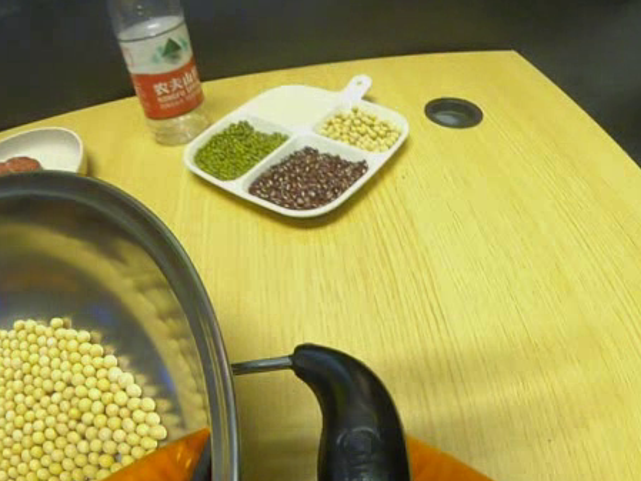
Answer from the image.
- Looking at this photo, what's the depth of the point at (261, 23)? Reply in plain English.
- Looks like 43.6 centimetres.
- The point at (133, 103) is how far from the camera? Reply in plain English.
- The camera is 48.2 centimetres from the point at (133, 103).
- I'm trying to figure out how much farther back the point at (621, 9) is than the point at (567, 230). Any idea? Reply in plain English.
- Around 10.6 centimetres deeper.
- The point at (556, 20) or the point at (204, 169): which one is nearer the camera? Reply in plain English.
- Pretty sure it's the point at (204, 169).
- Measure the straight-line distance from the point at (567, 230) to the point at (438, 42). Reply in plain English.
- Roughly 31.9 centimetres.
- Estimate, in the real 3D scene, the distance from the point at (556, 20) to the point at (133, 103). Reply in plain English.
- About 51.9 centimetres.
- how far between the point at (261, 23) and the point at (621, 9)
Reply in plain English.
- approx 43.2 centimetres
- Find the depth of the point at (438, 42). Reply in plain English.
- Roughly 47.2 centimetres from the viewpoint.
